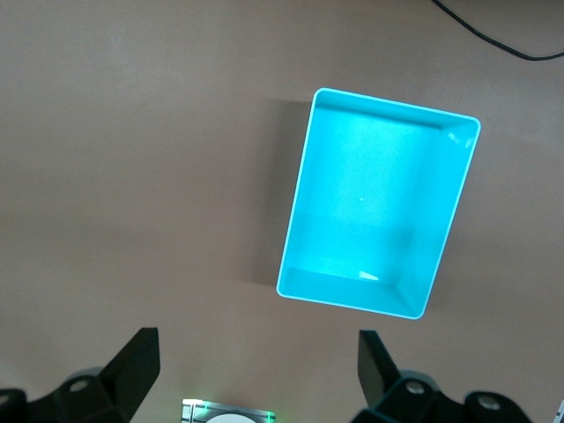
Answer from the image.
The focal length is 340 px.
[INFO] distance to point (319, 362) minus distance to point (139, 107): 0.108m
[INFO] est. distance point (78, 253) to point (85, 99): 0.282m
[INFO] estimated depth of point (471, 98): 0.563m
[INFO] d(point (319, 362), point (471, 98)): 0.561m
[INFO] point (384, 235) camera depth: 0.617m
[INFO] point (384, 235) to point (170, 267) dist: 0.402m
[INFO] camera range to point (78, 253): 0.639m
